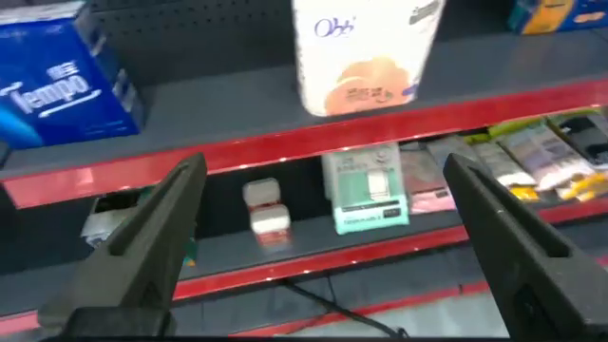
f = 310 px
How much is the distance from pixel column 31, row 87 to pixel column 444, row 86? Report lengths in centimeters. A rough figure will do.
The distance from pixel column 31, row 87 to pixel column 444, row 86 is 47 cm.
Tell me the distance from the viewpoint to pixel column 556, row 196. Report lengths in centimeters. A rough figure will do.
The estimated depth of pixel column 556, row 196 from the camera is 77 cm.
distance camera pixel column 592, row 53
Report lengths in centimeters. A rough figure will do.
Measured from the camera, pixel column 592, row 53 is 44 cm away.
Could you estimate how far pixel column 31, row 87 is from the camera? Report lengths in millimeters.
From the viewpoint of this photo, pixel column 31, row 87 is 327 mm away.
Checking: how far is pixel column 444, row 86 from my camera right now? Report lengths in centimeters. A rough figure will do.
The camera is separated from pixel column 444, row 86 by 40 cm.
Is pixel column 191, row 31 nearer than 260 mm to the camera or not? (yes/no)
no
